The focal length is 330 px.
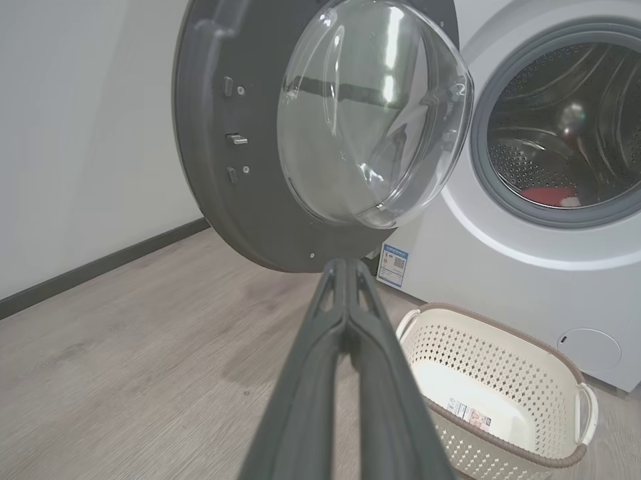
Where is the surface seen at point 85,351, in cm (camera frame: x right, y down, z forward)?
(-48.3, 22.9, 71.4)

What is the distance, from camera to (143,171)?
3.082 ft

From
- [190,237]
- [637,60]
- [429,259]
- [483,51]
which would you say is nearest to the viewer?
[637,60]

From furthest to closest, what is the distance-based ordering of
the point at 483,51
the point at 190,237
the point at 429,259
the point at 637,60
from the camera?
the point at 190,237
the point at 429,259
the point at 483,51
the point at 637,60

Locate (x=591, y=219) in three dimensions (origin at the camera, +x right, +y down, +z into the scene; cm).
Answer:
(47.8, -3.5, 51.7)

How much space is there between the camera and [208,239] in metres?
1.116

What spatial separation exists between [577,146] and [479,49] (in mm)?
234

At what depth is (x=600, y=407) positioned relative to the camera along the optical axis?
590 mm

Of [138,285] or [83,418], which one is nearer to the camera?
[83,418]

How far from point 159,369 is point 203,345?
0.300ft

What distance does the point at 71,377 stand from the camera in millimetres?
658

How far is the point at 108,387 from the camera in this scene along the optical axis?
25.37 inches

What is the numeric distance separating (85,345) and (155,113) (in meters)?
0.589

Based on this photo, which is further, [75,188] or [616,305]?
[75,188]

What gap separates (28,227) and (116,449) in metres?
0.536

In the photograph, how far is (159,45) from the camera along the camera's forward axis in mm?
829

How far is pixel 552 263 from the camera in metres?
0.584

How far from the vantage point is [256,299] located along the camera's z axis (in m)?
0.869

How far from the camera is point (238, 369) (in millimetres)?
686

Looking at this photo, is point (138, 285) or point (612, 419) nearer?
point (612, 419)

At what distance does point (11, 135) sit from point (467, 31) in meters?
0.902

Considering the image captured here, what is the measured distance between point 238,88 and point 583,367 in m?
0.815

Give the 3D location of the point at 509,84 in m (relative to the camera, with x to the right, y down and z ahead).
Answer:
(0.322, -0.268, 0.514)
